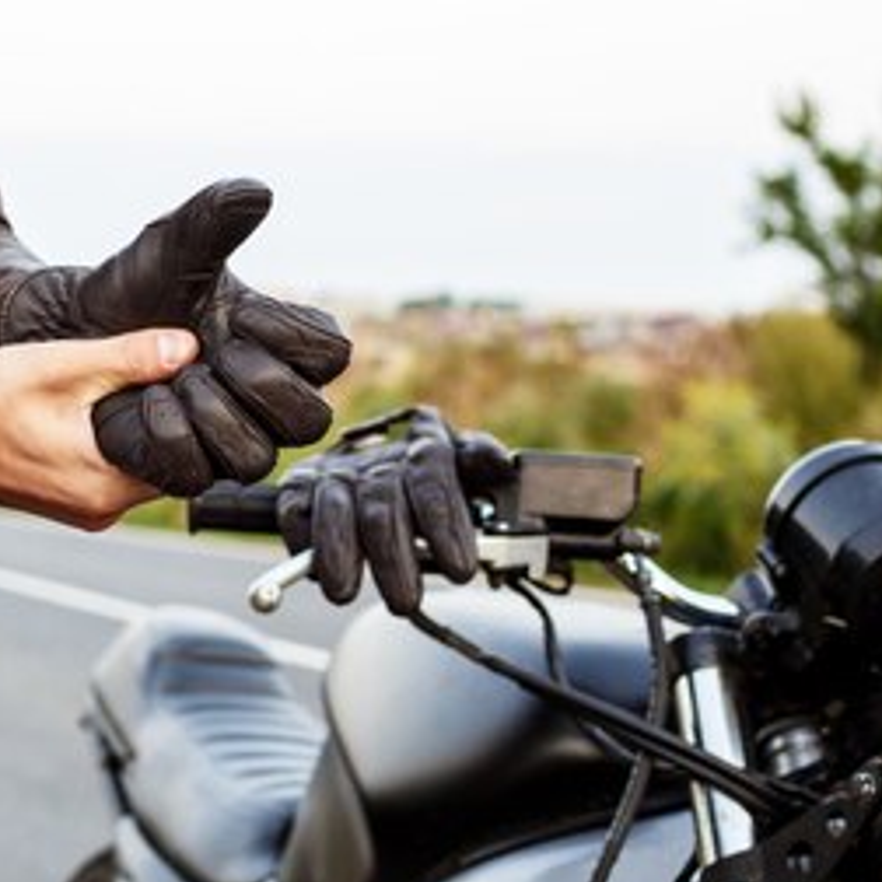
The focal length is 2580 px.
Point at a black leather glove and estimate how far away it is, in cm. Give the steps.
Location: (232, 348)
Edge pixels: (113, 257), (288, 446)
Apparent size = √((288 − 113)² + (446 − 257)²) = 258 px
Physical size ≈ 13.5 cm
Depth = focal length × physical size / apparent size = 2580 × 13.5 / 258 = 135.0 cm
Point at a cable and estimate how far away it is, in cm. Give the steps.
Location: (631, 729)
Edge pixels: (407, 617), (799, 810)
Apparent size = √((799 − 407)² + (810 − 617)²) = 437 px
Physical size ≈ 25.1 cm
Depth = focal length × physical size / apparent size = 2580 × 25.1 / 437 = 148.2 cm
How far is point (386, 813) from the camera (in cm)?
179.8
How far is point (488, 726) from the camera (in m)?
1.763
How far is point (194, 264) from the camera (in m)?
1.365
